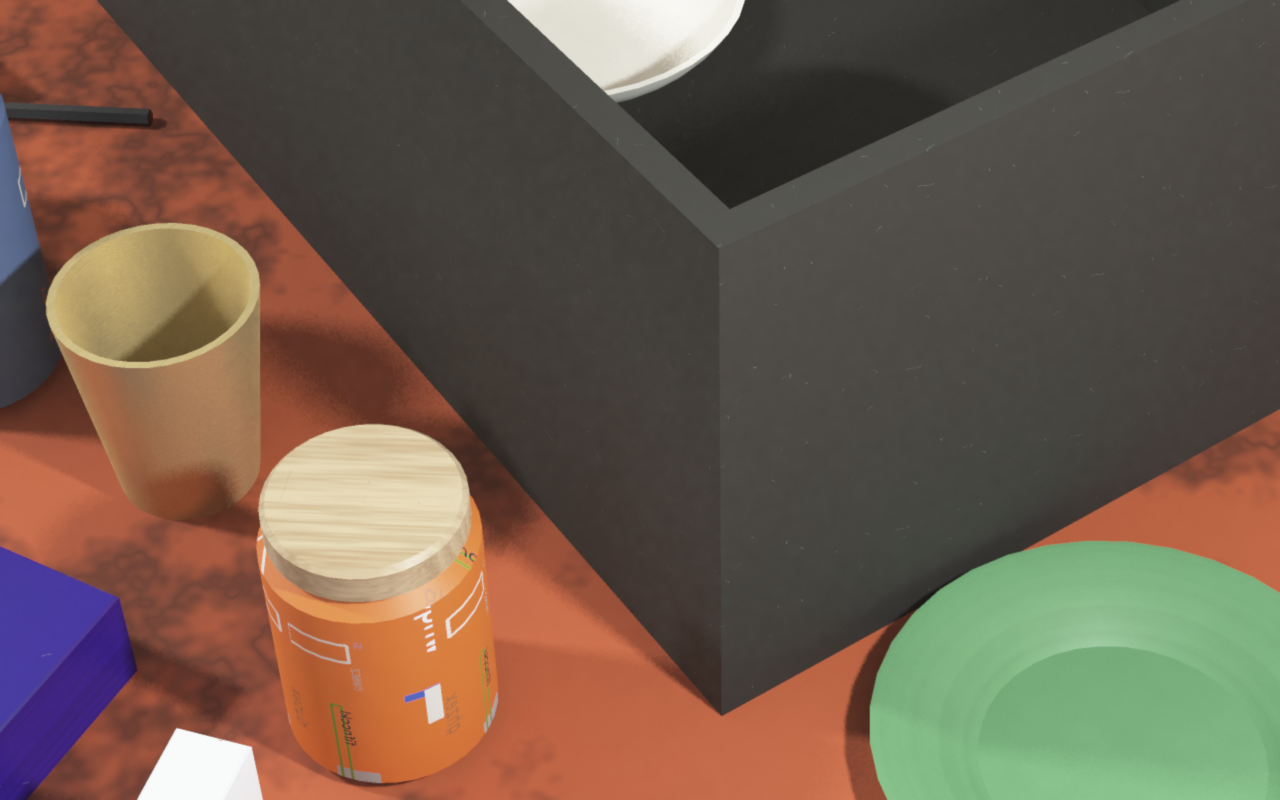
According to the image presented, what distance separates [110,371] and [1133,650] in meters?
0.37

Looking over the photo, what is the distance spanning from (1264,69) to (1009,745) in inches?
9.61

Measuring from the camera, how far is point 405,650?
852mm

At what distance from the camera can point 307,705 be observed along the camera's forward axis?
88.3cm

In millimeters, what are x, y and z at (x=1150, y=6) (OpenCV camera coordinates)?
(231, -178, 1193)

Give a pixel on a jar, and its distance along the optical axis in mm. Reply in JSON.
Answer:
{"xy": [378, 602], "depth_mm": 839}

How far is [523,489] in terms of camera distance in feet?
3.29

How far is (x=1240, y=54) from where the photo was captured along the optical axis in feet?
2.82

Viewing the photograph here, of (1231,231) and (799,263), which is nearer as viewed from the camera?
(799,263)

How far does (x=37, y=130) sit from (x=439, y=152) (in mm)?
305

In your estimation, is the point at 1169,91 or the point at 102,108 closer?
the point at 1169,91

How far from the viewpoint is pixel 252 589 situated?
3.182ft

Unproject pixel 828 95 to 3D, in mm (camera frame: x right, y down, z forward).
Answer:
(83, -134, 1159)

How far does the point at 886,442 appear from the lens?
2.881ft

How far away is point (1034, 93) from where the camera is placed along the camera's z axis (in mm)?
813

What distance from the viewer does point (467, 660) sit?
87.7 cm

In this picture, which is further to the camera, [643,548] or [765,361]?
[643,548]

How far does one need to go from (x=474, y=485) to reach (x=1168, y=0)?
407 mm
